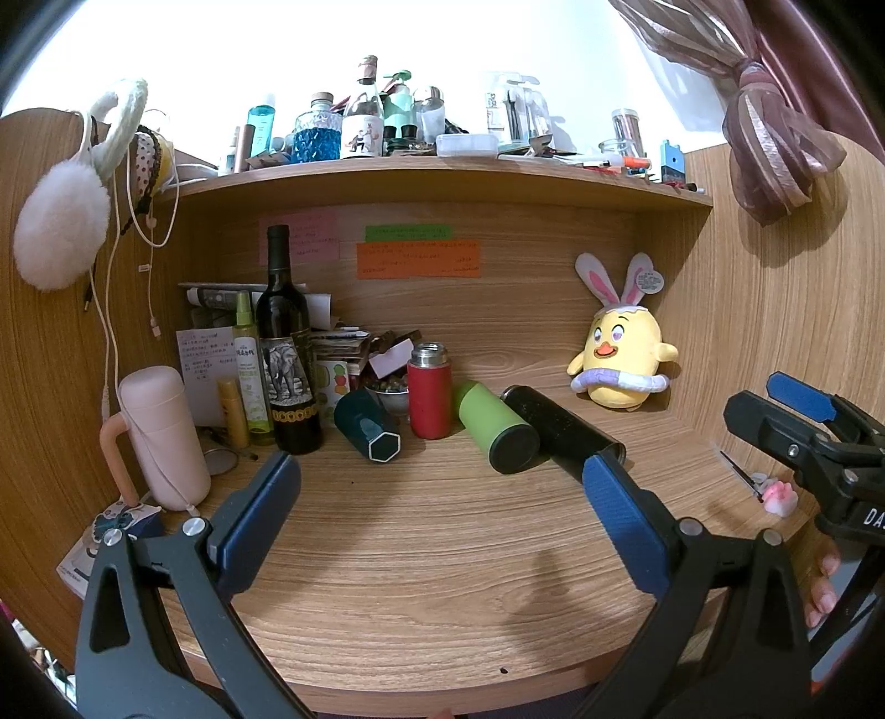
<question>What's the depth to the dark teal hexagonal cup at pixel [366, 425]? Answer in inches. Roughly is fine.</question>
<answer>16 in</answer>
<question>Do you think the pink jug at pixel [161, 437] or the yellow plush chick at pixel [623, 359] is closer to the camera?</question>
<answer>the pink jug</answer>
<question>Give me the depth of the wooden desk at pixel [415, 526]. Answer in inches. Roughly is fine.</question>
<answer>12 in</answer>
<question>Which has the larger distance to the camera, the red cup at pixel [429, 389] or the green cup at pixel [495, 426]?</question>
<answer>the red cup</answer>
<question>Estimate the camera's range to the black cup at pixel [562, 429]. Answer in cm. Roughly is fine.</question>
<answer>38 cm</answer>
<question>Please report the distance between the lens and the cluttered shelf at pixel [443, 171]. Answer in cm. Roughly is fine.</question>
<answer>33 cm</answer>
